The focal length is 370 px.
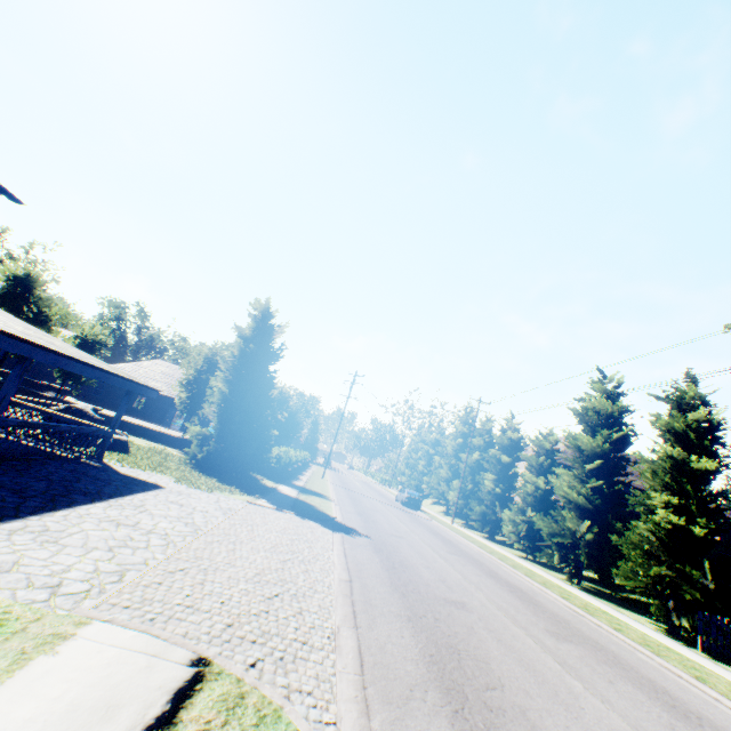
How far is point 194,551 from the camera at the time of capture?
728 cm

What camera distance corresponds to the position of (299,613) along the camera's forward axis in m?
5.93

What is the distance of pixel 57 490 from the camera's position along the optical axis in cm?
835

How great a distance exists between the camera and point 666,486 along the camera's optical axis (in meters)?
15.5

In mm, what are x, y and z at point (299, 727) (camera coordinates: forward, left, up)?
(3463, 622, -3425)

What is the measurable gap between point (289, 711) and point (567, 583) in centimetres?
1981

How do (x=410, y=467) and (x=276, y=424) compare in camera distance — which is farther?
(x=410, y=467)

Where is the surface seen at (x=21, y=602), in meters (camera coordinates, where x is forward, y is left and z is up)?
(4.16, 3.92, -2.70)

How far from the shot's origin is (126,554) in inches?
244

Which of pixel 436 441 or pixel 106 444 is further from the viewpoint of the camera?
pixel 436 441

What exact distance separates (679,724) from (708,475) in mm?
12007

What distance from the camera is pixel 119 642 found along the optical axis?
385 centimetres

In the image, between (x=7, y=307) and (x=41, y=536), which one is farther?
(x=7, y=307)

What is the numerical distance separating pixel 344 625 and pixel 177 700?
10.9 ft

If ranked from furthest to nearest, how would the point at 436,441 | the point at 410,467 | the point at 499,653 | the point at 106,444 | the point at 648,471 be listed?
1. the point at 410,467
2. the point at 436,441
3. the point at 648,471
4. the point at 106,444
5. the point at 499,653

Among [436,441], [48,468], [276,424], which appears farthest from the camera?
[436,441]

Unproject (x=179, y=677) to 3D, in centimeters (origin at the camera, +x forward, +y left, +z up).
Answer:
(361, 183, -308)

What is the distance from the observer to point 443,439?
4838cm

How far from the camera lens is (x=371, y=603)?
7.42 metres

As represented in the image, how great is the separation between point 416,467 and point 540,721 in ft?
165

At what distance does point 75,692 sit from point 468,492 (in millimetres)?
36393

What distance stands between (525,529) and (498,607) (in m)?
16.2

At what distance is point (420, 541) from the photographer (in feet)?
57.1
